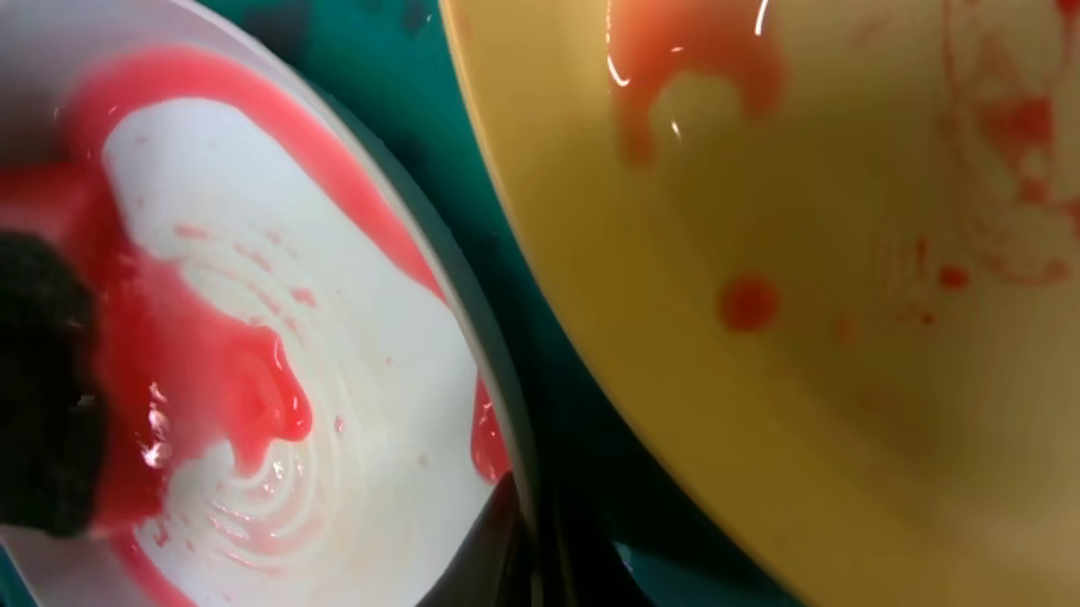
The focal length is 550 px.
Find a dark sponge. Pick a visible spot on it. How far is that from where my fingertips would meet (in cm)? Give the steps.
Where the fingertips would meet: pixel (534, 502), depth ≈ 9.5 cm
Dark sponge: pixel (51, 398), depth ≈ 14.4 cm
Ahead = object depth - fingertip depth = 14.4 - 9.5 = 4.9 cm
Right of the fingertips ≈ -12.9 cm
Down from the fingertips ≈ -0.9 cm
Straight-line distance = √(ahead² + right² + down²) = √(4.9² + (-12.9)² + (-0.9)²) = 13.8 cm
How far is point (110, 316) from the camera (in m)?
0.14
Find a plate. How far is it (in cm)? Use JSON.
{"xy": [785, 184], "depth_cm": 7.1}
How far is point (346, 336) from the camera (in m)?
0.11
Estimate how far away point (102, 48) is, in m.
0.12
